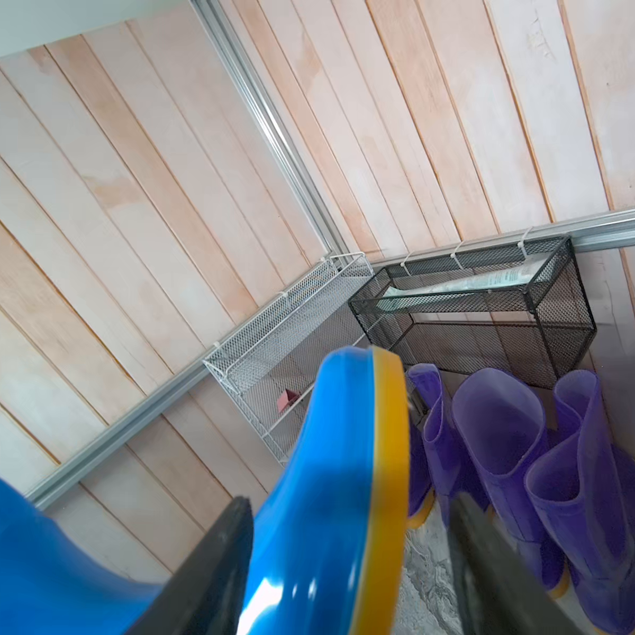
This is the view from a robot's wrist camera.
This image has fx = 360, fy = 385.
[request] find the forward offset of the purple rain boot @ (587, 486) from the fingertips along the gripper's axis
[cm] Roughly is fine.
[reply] 16 cm
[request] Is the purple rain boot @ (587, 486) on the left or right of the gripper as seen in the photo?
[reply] right
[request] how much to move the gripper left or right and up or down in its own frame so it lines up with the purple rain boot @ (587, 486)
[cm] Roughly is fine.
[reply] right by 21 cm / down by 18 cm
